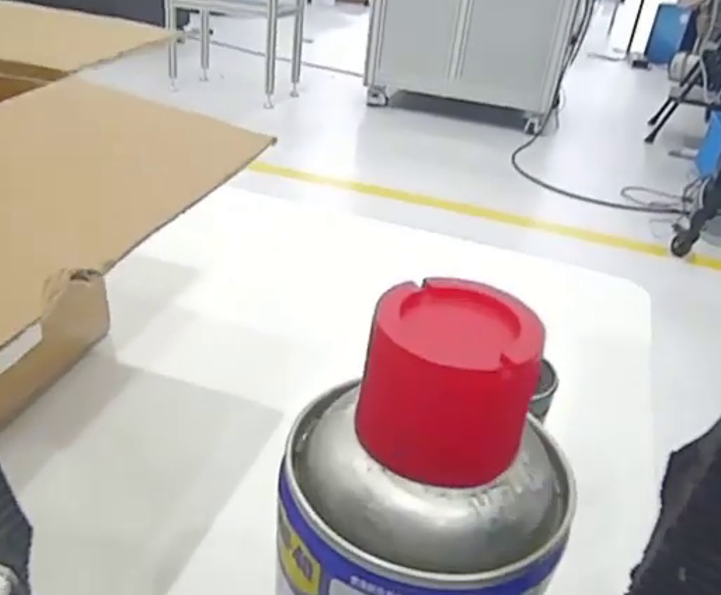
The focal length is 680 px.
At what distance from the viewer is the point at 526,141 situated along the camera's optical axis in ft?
11.060

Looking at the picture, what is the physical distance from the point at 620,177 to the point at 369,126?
3.938 ft

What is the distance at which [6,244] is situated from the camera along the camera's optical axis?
0.725ft

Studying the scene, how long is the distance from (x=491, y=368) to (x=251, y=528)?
0.239 meters

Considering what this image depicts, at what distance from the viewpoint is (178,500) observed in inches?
12.80

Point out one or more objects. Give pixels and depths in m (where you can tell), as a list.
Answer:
- grey container (544, 386)
- spray can (418, 571): 0.115 m

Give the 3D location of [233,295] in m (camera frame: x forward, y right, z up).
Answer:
(0.500, -0.095, 0.000)

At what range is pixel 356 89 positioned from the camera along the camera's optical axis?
3.999 metres

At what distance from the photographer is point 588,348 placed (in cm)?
47.5

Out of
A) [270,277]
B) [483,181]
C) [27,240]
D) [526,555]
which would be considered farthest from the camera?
[483,181]

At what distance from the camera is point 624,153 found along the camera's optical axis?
3321 millimetres

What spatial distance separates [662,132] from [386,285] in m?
3.678

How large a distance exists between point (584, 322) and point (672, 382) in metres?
1.289

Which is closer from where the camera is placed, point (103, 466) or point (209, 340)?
point (103, 466)

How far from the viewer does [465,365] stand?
0.109 m

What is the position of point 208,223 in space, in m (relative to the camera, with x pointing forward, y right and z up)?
(0.597, -0.134, 0.062)

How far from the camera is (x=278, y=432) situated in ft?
1.231

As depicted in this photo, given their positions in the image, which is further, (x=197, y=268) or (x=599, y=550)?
(x=197, y=268)
